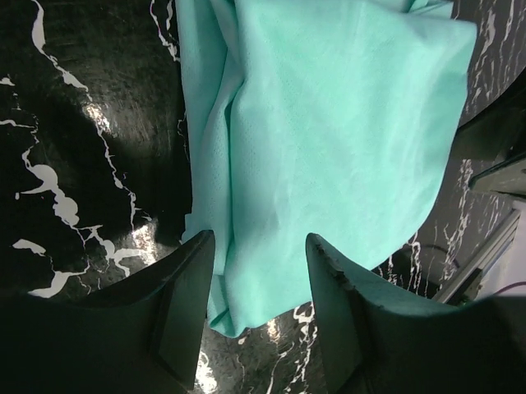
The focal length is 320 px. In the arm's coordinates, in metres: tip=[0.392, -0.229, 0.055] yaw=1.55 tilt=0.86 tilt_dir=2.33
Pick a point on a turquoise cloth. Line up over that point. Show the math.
Turquoise cloth: at (325, 103)
Going straight down, the gripper lands at: (244, 233)
Error right in the image ≈ 0.051 m
Error up in the image ≈ 0.062 m
Image right, in the arm's axes = (cos(yaw), sin(yaw)) = (cos(1.55), sin(1.55)) = (0.021, 1.000)
Image up, in the arm's axes = (-sin(yaw), cos(yaw)) = (-1.000, 0.021)
Move = error right × image right + error up × image up = 0.051 × (0.021, 1.000) + 0.062 × (-1.000, 0.021) = (-0.061, 0.052) m
New position = tip + move = (0.392, -0.229) + (-0.061, 0.052) = (0.331, -0.177) m
Distance to move = √((-0.061)² + 0.052²) = 0.080 m
Lined up already (within 0.02 m)? 0.080 ≥ 0.02, so no
